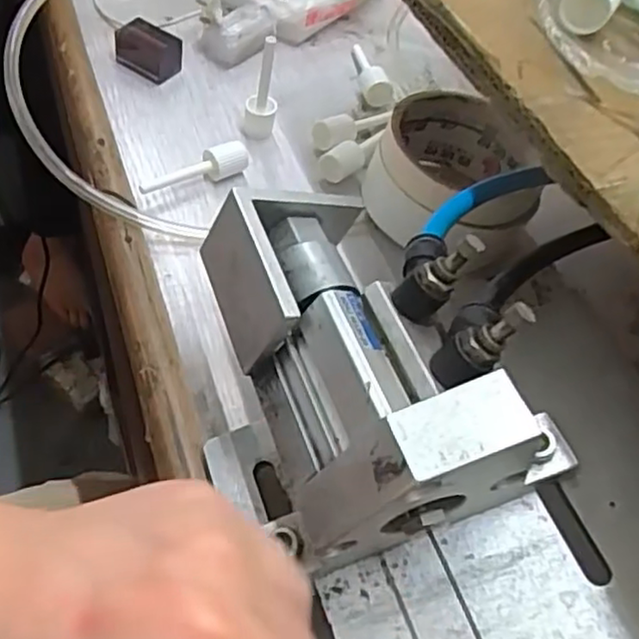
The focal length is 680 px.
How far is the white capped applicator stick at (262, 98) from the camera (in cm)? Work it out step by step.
Opposite edges: (273, 35), (254, 140)
True size ≈ 6.1 cm
Apparent size = √((273 - 254)² + (140 - 35)²) = 107 px
Depth = focal length · true size / apparent size = 680 · 6.1 / 107 = 38.8 cm
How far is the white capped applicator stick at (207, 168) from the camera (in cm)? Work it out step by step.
Opposite edges: (140, 189), (249, 154)
True size ≈ 6.4 cm
Apparent size = √((249 - 140)² + (189 - 154)²) = 114 px
Depth = focal length · true size / apparent size = 680 · 6.4 / 114 = 38.2 cm
